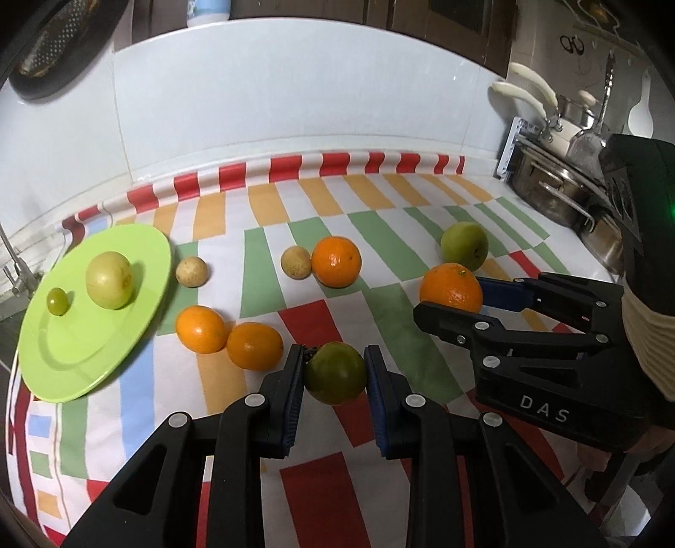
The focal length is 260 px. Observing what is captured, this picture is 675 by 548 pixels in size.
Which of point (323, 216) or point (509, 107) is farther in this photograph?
point (509, 107)

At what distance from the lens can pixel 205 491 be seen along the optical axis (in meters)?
0.100

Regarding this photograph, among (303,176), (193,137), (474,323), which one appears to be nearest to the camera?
(474,323)

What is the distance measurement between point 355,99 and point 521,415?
40.8 cm

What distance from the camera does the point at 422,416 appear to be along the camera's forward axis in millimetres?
69

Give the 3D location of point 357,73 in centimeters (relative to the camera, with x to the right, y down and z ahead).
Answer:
(3.3, -30.7, 28.0)

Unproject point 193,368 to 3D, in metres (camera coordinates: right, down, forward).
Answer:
(-0.097, 0.056, 0.153)

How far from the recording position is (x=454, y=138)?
1.351 ft

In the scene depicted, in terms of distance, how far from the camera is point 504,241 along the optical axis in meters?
0.296

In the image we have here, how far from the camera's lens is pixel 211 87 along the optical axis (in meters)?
0.230

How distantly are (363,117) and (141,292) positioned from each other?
375 millimetres

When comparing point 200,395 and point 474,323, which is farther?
point 200,395

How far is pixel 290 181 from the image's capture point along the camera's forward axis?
0.348 metres

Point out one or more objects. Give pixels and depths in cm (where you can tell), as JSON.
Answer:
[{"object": "green plate", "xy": [55, 362]}, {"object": "small green fruit", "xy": [57, 300]}, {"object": "green citrus", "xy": [335, 374], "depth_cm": 10.0}, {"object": "pale apple", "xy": [109, 280]}]

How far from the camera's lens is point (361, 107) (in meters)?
0.325

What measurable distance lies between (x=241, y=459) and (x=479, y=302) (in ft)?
0.488

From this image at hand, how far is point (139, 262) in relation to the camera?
0.204 metres

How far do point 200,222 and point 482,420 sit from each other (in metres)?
0.313
